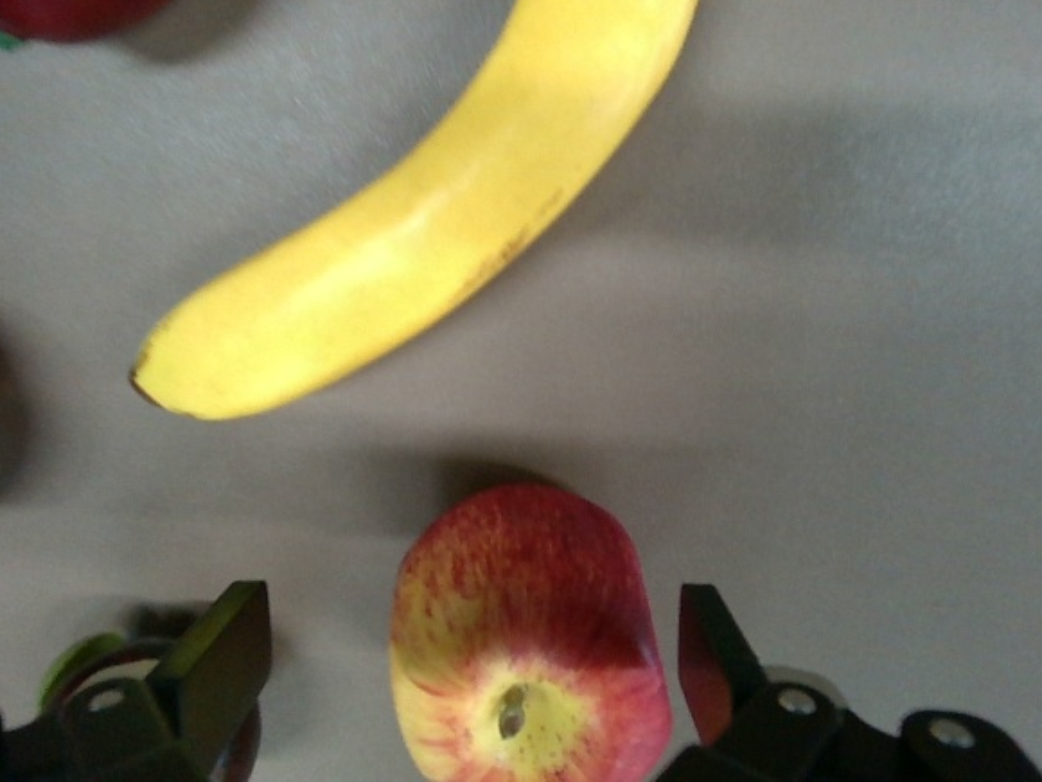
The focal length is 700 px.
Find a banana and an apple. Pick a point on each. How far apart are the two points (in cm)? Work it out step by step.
Banana: pixel (365, 277), depth ≈ 14.9 cm
Apple: pixel (521, 642), depth ≈ 14.5 cm
Difference across the image ≈ 8.3 cm
Depth difference = 14.9 − 14.5 = 0.4 cm
Total distance = √(difference across the image² + depth difference²) = √(8.3² + 0.4²) = 8.3 cm
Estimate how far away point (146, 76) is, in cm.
17.5
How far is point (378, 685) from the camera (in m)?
0.227
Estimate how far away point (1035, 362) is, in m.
0.188
